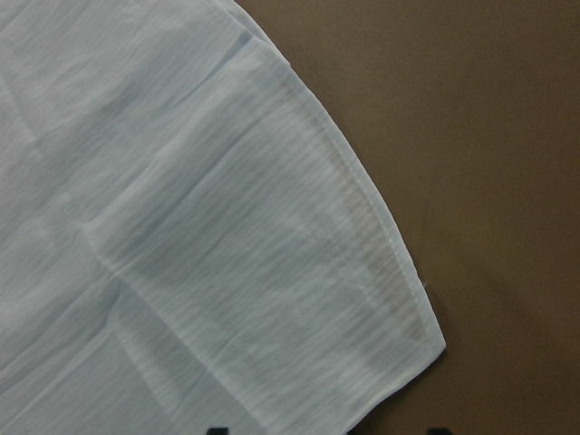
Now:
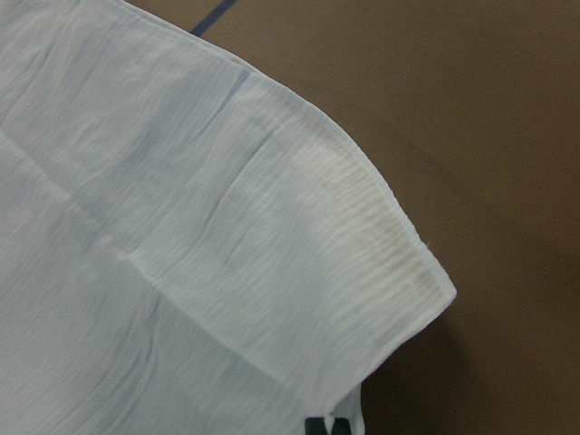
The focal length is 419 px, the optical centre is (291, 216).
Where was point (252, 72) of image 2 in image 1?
[255, 35]
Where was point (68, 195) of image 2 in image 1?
[34, 137]
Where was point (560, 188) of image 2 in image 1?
out of view
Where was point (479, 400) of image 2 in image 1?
out of view
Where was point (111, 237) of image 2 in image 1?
[67, 196]
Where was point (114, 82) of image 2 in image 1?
[108, 19]
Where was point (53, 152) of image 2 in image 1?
[31, 87]
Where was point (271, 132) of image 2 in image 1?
[260, 114]
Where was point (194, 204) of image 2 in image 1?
[159, 179]
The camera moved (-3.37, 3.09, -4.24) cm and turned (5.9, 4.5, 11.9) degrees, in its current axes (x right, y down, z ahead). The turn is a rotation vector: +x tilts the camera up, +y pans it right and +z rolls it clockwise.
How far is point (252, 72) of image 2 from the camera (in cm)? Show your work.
Same point in image 1: (255, 35)
Lens distortion: small
Corrected for the turn = (255, 35) rotated by (-5.9, -4.5, -11.9) degrees = (192, 96)
Shift in x = 192 − 252 = -60 px
Pixels from centre = 192 − 291 = -99 px
Depth = (focal length × move right − pixels from centre × move ahead) ÷ shift = (419 × (-3.37) − (-99) × (-4.24)) ÷ (-60) = (-1412.03 − 419.76) ÷ (-60) = -1831.79 ÷ (-60) = 30.5 cm
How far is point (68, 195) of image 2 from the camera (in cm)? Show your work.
Same point in image 1: (34, 137)
Lens distortion: small
Corrected for the turn = (34, 137) rotated by (-5.9, -4.5, -11.9) degrees = (-18, 238)
Shift in x = -18 − 68 = -86 px
Pixels from centre = -18 − 291 = -309 px
Depth = (focal length × move right − pixels from centre × move ahead) ÷ shift = (419 × (-3.37) − (-309) × (-4.24)) ÷ (-86) = (-1412.03 − 1310.16) ÷ (-86) = -2722.19 ÷ (-86) = 31.7 cm
